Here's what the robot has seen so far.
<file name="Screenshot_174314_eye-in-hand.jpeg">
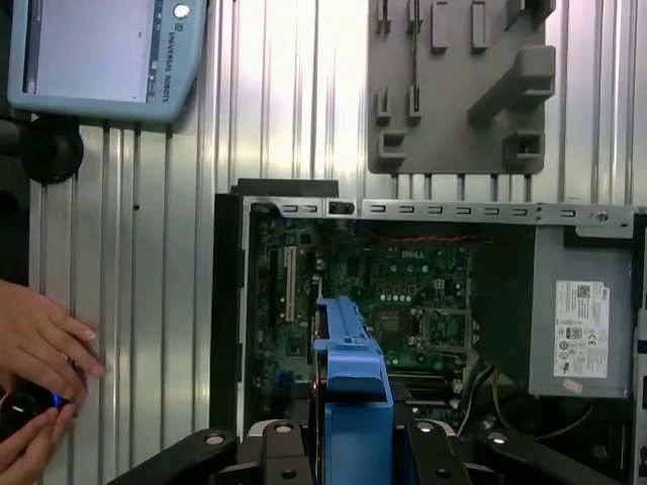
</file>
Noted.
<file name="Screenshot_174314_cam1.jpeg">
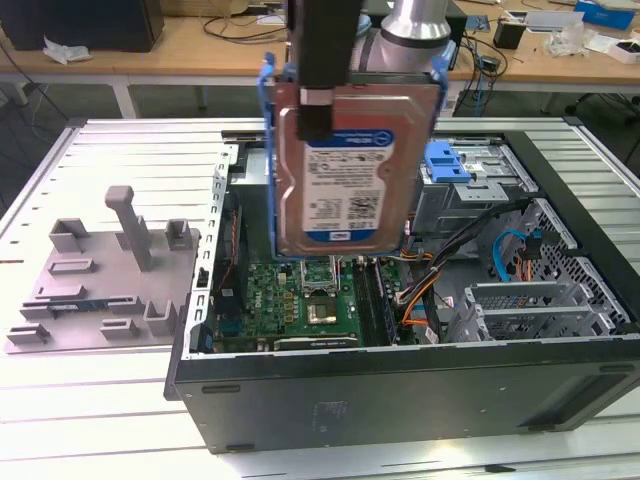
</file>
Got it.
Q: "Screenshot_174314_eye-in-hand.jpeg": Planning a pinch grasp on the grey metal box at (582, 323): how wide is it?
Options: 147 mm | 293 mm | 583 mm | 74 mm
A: 147 mm
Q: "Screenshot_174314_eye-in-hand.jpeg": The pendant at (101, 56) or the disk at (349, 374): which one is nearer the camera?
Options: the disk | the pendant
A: the disk
